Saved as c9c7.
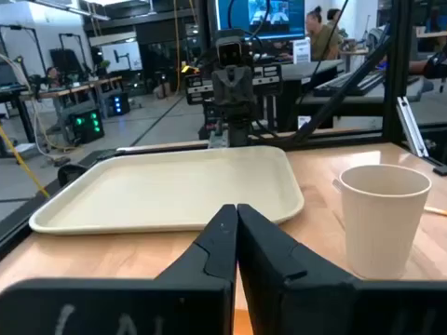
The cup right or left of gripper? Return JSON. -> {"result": "right"}
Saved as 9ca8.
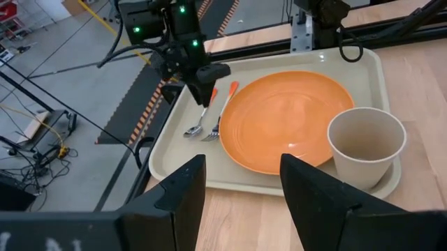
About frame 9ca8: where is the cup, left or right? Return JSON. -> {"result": "right"}
